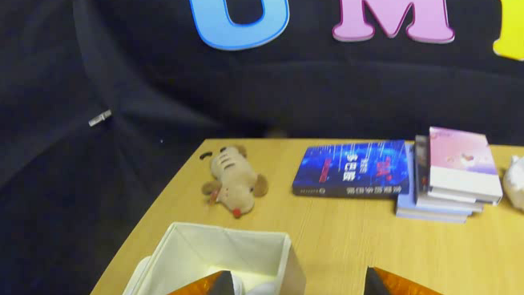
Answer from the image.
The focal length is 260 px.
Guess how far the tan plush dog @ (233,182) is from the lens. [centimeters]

The depth is 63.4 cm.

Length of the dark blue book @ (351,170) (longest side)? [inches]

11.0 in.

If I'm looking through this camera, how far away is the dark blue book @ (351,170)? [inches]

The dark blue book @ (351,170) sits about 24.4 in away.

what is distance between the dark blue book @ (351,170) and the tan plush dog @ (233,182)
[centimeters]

Looks like 28.9 cm.

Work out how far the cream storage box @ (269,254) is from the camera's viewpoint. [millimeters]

Roughly 385 mm.

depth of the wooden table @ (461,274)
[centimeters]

Its depth is about 39.7 cm.

